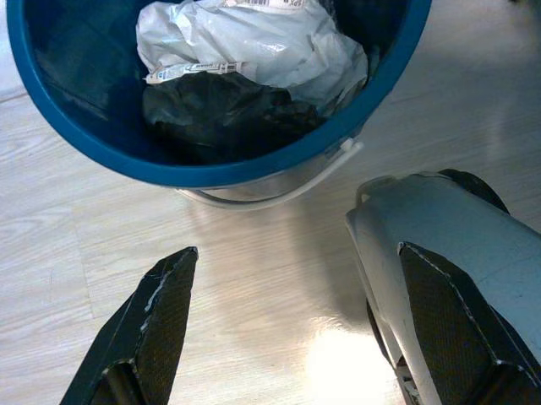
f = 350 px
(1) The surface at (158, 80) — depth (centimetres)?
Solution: The depth is 38.2 centimetres.
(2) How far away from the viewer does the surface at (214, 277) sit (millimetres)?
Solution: Around 501 millimetres.
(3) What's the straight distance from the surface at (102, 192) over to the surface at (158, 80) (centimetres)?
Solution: That's roughly 24.8 centimetres.
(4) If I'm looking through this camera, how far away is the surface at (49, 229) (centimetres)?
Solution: I'd say 55.7 centimetres.
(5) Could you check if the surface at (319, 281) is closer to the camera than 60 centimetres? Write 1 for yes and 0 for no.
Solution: 1
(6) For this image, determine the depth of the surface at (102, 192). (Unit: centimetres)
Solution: Roughly 54.3 centimetres.
